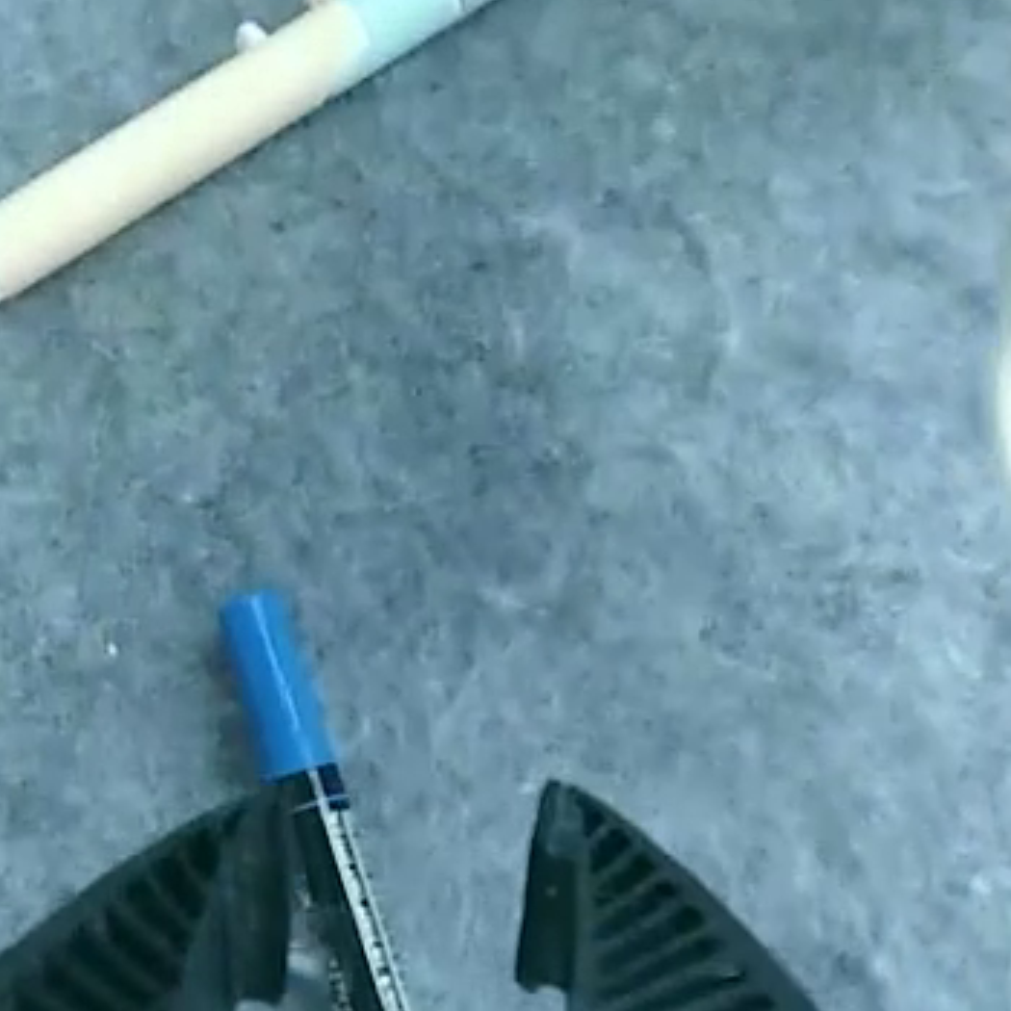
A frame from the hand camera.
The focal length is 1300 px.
Planning a pinch grasp on the blue cap @ column 278, row 686: how wide is it?
1.0cm
Please estimate the real-world length of the blue cap @ column 278, row 686, taking its longest visible dimension.
2.5cm
Tell me the distance between the cream pen @ column 267, row 93 and the blue cap @ column 278, row 686.
1. 8.6cm
2. 13.6cm
1
